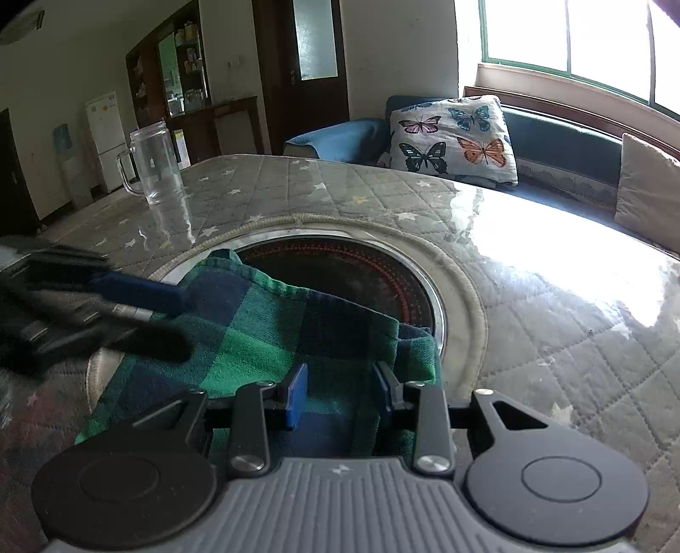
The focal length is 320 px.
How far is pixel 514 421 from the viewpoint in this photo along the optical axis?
0.074m

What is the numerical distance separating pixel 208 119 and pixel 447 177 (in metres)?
2.024

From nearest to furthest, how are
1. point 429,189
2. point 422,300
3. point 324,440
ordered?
point 324,440, point 422,300, point 429,189

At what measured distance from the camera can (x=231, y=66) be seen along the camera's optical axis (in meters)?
2.222

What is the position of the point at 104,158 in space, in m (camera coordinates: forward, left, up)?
(3.164, 3.278, 1.910)

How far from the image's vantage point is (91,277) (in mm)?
142

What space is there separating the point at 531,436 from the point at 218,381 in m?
0.147

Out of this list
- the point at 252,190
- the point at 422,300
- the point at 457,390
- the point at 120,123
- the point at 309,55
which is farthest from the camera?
the point at 120,123

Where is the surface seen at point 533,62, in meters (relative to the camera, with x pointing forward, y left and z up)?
(1.515, -1.423, 1.719)

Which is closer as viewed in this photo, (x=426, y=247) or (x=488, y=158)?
(x=426, y=247)

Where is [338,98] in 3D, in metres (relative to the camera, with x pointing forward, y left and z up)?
(2.129, 0.016, 1.535)

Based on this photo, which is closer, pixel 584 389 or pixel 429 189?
pixel 584 389

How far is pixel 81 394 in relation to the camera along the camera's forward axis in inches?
6.84

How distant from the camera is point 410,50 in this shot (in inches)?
57.02

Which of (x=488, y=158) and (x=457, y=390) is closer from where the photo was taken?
(x=457, y=390)

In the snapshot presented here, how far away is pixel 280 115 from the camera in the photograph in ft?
7.995

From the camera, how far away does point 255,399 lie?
89 millimetres

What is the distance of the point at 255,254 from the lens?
30.8 centimetres

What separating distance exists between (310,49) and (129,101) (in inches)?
133.68

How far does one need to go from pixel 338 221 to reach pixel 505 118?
4.946 ft

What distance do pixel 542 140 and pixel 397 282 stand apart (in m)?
1.572

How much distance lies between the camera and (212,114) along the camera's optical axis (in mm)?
2150

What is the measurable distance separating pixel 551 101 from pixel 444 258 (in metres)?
2.138
